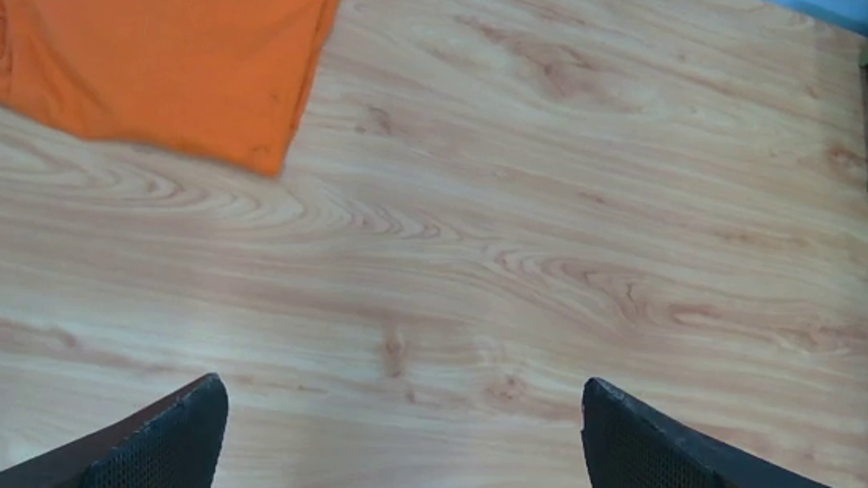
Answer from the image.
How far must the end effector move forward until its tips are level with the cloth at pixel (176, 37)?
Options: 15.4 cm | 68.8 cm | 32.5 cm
32.5 cm

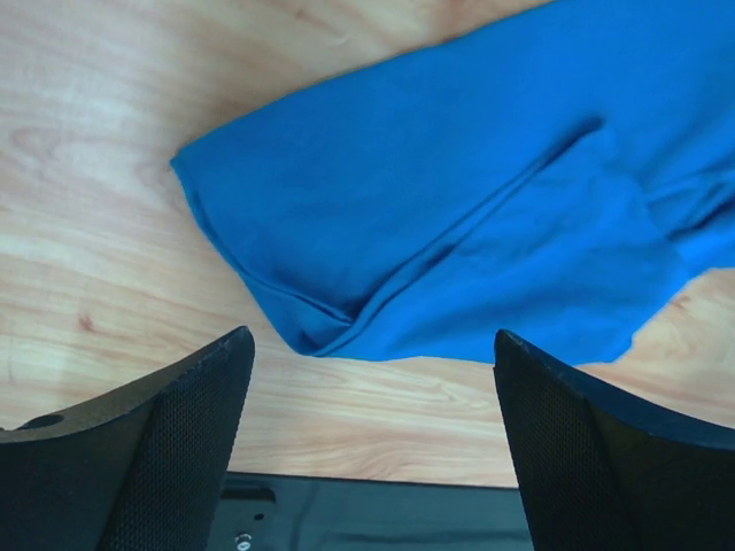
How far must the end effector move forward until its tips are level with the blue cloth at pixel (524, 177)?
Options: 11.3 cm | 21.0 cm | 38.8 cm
11.3 cm

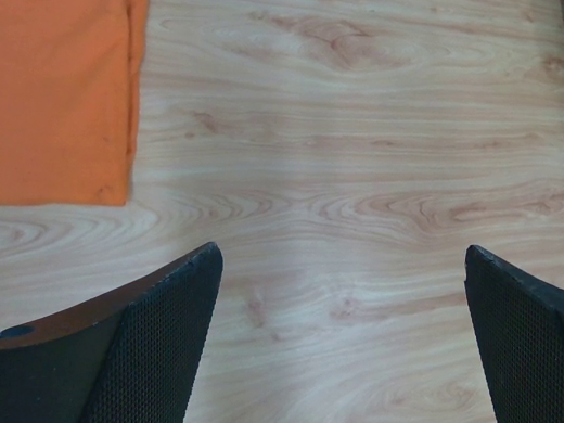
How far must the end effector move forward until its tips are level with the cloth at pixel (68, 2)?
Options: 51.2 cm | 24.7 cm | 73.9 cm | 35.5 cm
24.7 cm

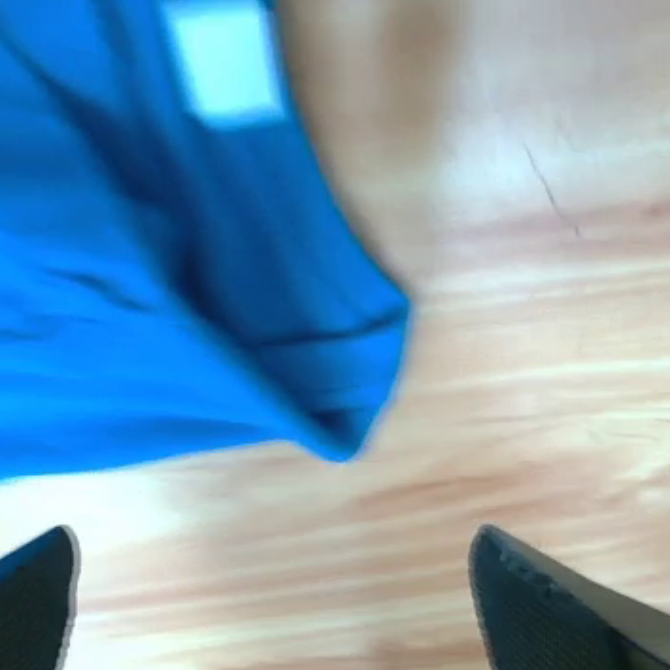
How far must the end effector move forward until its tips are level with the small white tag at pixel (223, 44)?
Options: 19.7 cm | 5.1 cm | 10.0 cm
10.0 cm

